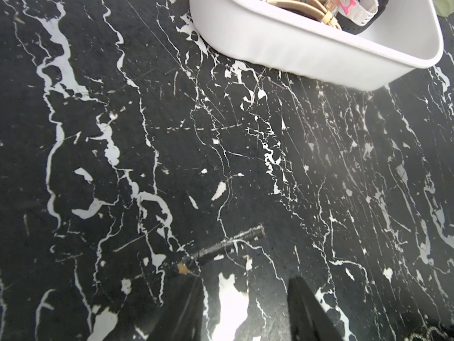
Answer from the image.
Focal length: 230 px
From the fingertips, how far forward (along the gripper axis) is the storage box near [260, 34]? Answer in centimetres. 13.3 cm
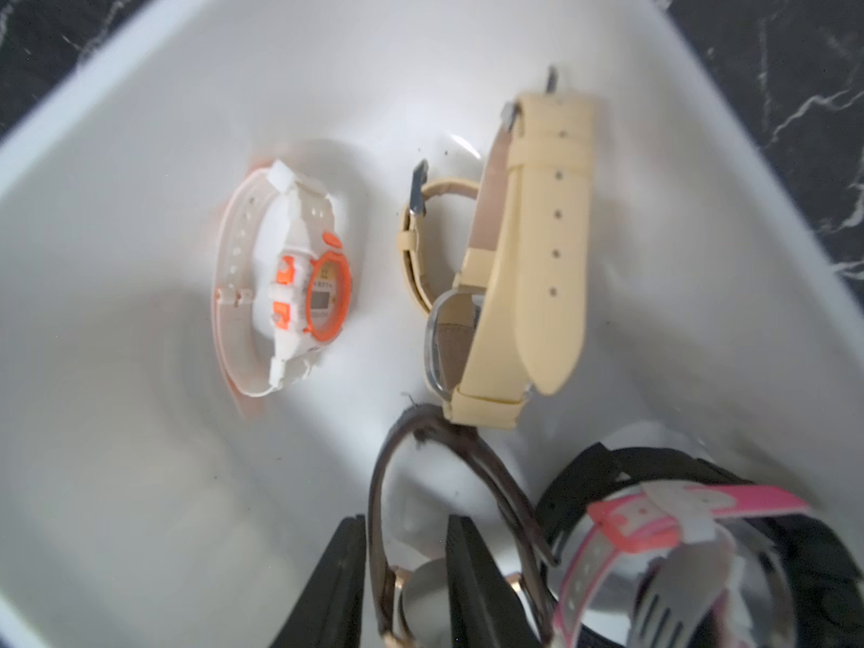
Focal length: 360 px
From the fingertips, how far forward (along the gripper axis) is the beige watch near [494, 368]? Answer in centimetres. 1.2 cm
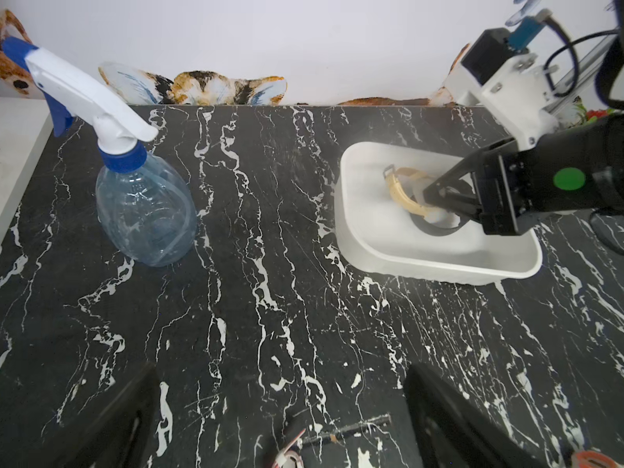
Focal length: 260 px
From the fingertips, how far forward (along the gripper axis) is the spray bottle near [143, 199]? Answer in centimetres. 14.3 cm
